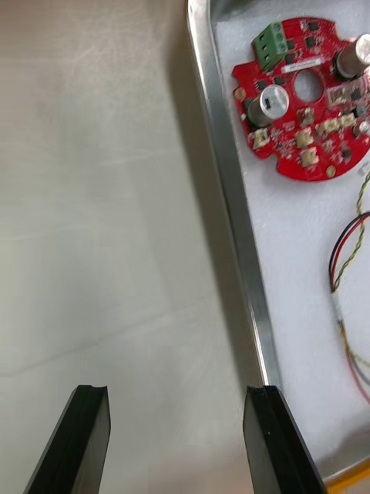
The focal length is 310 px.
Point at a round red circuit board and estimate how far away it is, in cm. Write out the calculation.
Position in the image: (331, 122)
Opposite edges: (301, 18), (301, 180)
Size in pixels = 180 − 18 = 162 px
Physical size ≈ 8.6 cm
Depth = focal length × physical size ÷ size in pixels = 310 × 8.6 ÷ 162 = 16.5 cm
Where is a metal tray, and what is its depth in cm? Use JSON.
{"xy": [202, 19], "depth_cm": 14.7}
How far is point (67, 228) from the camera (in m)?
0.159
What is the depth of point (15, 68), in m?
0.137
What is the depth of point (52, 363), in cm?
17.3
